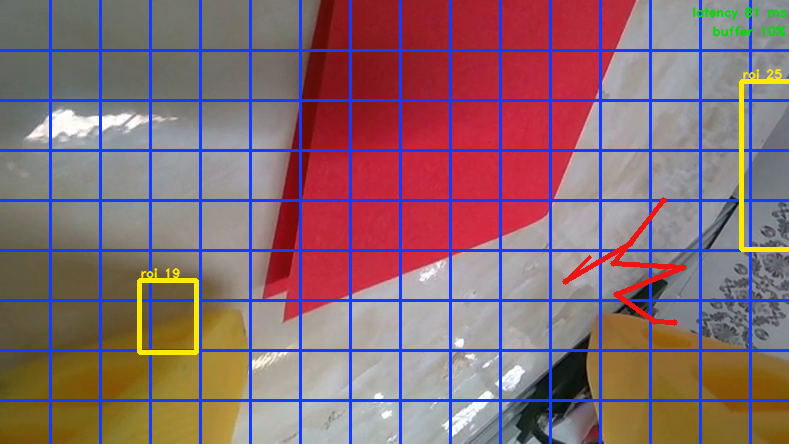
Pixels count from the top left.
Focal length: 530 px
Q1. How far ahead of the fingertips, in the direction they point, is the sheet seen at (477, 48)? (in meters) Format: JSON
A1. {"value_m": 0.036}

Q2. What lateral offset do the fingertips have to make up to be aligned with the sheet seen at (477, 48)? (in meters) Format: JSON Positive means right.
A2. {"right_m": 0.012}

